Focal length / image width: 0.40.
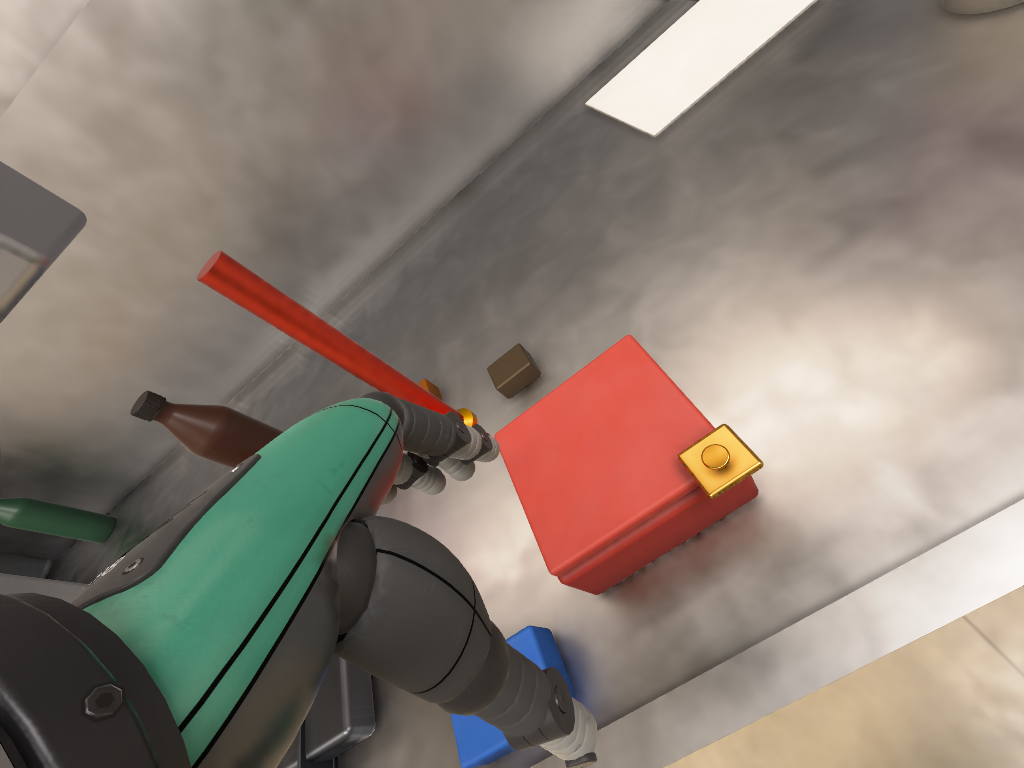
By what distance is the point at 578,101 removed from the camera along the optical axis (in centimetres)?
75.8

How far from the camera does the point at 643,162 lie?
0.58m

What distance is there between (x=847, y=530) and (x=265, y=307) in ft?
1.22

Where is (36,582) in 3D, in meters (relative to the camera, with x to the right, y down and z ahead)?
(-0.351, 0.147, 0.324)

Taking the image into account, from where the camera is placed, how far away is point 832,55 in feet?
1.60

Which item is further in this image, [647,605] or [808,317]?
[808,317]

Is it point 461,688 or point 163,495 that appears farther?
point 163,495

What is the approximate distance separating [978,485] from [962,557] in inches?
2.11

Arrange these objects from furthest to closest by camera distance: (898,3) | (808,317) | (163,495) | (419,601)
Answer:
(163,495) → (898,3) → (808,317) → (419,601)

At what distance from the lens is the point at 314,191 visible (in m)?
0.77

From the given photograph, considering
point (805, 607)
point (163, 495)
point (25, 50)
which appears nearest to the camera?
point (805, 607)

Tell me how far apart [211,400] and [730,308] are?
103.6cm

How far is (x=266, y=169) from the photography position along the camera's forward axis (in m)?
0.72

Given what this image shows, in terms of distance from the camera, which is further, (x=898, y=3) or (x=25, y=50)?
(x=25, y=50)

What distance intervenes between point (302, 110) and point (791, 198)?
0.70 m

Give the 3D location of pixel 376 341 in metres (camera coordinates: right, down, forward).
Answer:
(-0.230, -0.072, 0.744)

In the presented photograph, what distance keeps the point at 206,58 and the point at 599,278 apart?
63.4 cm

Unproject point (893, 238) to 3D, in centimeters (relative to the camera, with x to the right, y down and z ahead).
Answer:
(31.0, -11.8, 35.6)

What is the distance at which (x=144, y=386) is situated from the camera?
2.937 ft

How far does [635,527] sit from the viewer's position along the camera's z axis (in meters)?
0.29

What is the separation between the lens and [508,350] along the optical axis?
1.799 ft

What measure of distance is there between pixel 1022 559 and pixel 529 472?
278mm

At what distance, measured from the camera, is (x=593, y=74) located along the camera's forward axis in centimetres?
77.5
